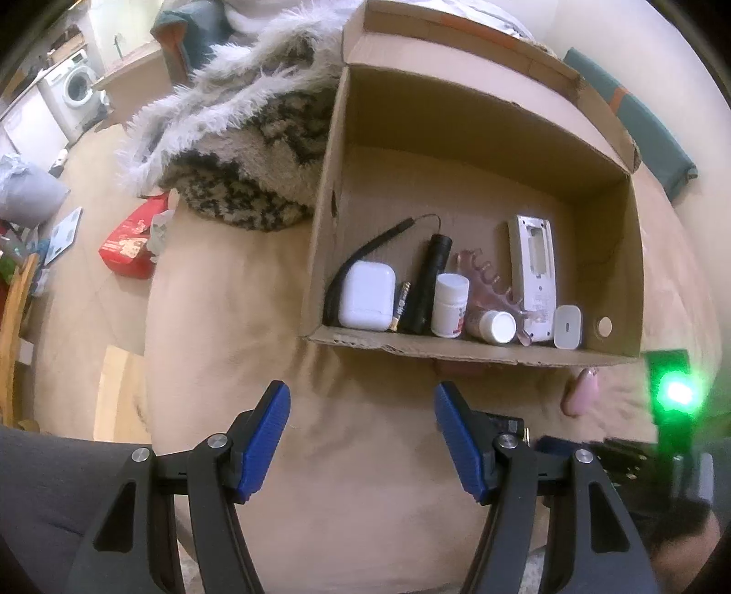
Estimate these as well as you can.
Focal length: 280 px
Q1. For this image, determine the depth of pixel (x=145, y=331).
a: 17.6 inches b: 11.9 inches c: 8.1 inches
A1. c

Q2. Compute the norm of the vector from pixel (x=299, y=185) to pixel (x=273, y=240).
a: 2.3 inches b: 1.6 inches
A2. a

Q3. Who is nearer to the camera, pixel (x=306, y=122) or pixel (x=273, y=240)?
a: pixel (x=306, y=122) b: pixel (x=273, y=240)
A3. a

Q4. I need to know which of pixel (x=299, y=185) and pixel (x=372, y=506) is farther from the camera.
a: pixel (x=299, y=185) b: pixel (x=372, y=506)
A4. a

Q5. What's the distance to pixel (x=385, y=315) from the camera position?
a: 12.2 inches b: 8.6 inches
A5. b

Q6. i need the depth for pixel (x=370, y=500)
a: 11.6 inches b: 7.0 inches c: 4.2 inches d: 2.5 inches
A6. b

